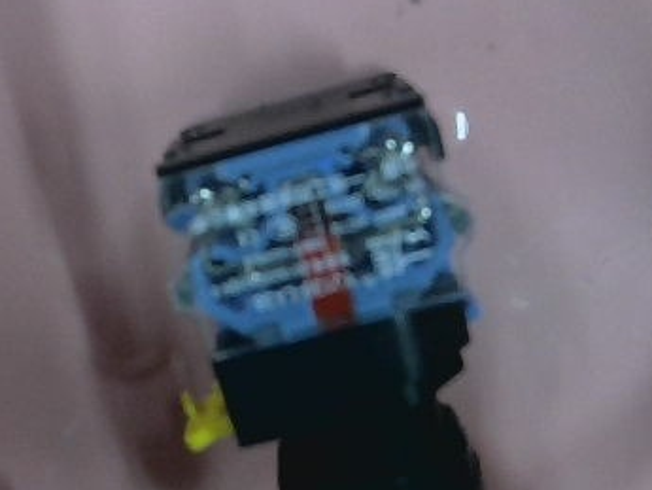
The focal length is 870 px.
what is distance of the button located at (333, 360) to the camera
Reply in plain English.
It's roughly 107 mm from the lens.

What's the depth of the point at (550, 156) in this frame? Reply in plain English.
The depth is 130 mm.

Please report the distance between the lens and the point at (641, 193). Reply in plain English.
The depth is 133 mm.

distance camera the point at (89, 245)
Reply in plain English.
Its depth is about 131 mm.

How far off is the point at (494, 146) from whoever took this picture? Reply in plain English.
129 mm or so.

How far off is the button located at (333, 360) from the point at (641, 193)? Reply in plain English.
Estimated: 57 mm.

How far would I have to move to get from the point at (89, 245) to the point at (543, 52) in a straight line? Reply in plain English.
About 72 mm apart.

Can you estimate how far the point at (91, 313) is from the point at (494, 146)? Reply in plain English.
Around 66 mm, point to point.

